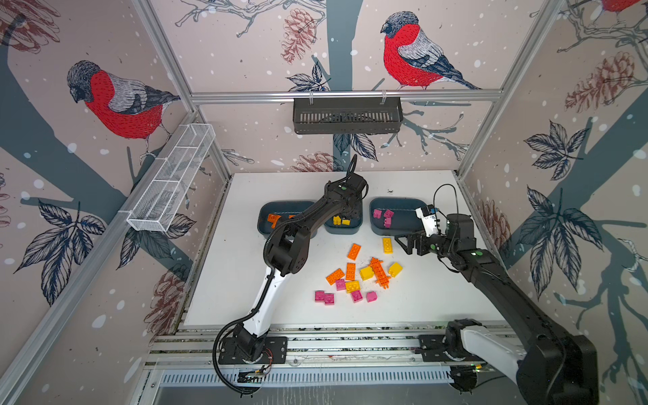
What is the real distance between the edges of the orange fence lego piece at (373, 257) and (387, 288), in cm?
11.7
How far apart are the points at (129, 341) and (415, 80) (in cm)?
126.3
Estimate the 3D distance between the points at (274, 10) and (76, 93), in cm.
58.5
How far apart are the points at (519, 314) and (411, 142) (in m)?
0.850
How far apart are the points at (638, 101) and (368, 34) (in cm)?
70.7
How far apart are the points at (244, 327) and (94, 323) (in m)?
0.346
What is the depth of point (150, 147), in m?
0.786
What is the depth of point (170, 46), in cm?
83.2
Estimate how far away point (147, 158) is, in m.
0.776
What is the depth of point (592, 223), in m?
0.625
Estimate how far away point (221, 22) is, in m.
0.802
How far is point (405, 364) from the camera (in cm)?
72.2
